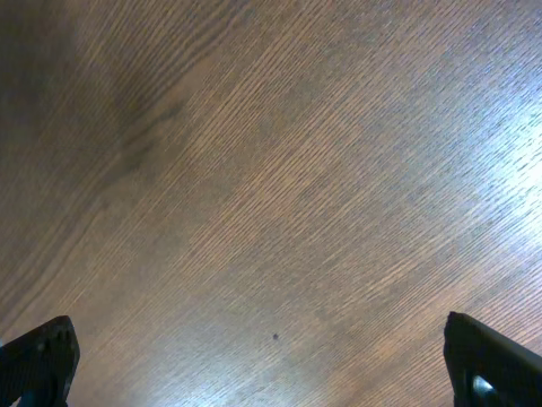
Can you measure the spot at (94, 313) to the spot at (533, 42)?
1) 25.1cm 2) 36.2cm
Answer: 2
Depth reading at the spot at (94, 313)?
1) 62.1cm 2) 30.7cm 3) 15.2cm
Answer: 2
depth check: the spot at (85, 18) vs the spot at (207, 335), which is farther
1) the spot at (85, 18) 2) the spot at (207, 335)
Answer: 2
Guess how far the spot at (533, 42) is from the lens.
1) 3.3cm 2) 11.1cm 3) 20.5cm 4) 6.0cm
Answer: 3
Guess how far the spot at (155, 191) is from the lens.
1) 12.2cm 2) 26.4cm
Answer: 2
More than 10cm between the camera and the spot at (307, 208)?
1) Yes 2) No
Answer: 1
Could you tell me how far apart the spot at (207, 335) and the spot at (155, 191) really are?
1) 19.5cm 2) 12.5cm 3) 30.5cm 4) 8.0cm
Answer: 2
Less than 46cm from the camera: is that where the spot at (228, 226) is?
1) No 2) Yes
Answer: 2
